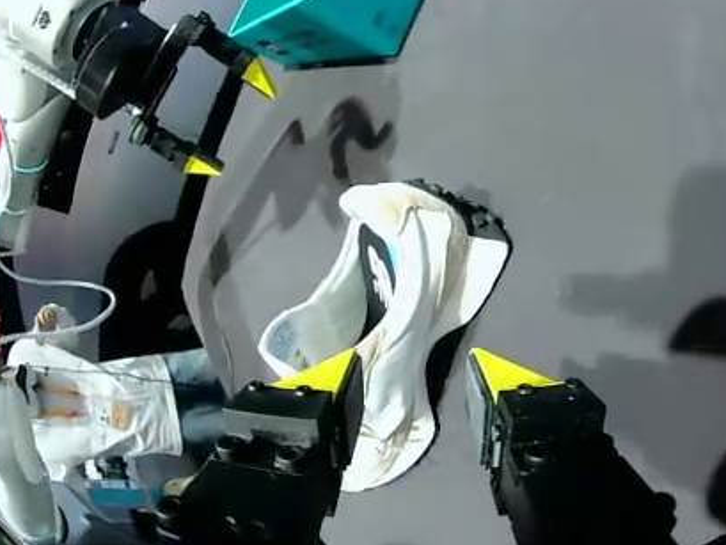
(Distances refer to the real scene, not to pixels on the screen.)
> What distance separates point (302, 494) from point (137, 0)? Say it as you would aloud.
Two thousand eight hundred seven millimetres.
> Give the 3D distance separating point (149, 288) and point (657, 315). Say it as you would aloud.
Two thousand eight hundred fifty-four millimetres.
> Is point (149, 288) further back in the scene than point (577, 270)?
Yep.
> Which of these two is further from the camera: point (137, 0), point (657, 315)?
Point (137, 0).
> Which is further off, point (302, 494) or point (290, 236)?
Point (290, 236).
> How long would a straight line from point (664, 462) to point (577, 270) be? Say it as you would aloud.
One hundred fifty-two millimetres.
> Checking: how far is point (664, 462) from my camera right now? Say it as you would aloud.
One hundred sixty-one millimetres.
